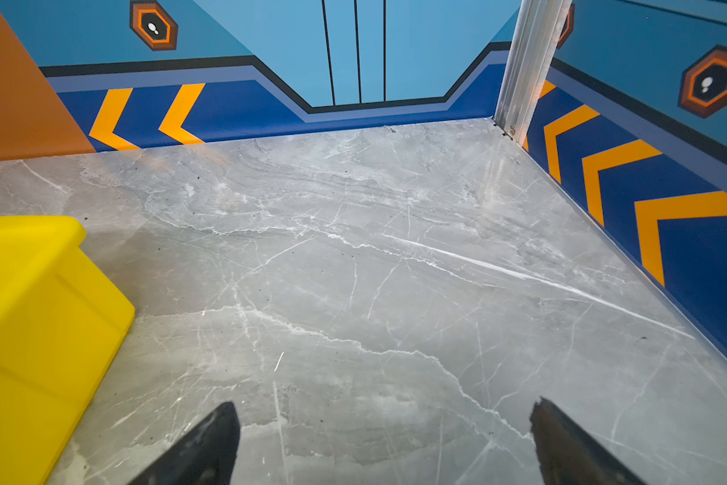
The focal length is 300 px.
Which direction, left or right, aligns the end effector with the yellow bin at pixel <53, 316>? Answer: left
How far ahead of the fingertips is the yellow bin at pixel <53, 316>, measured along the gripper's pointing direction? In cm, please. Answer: Estimated 6 centimetres.
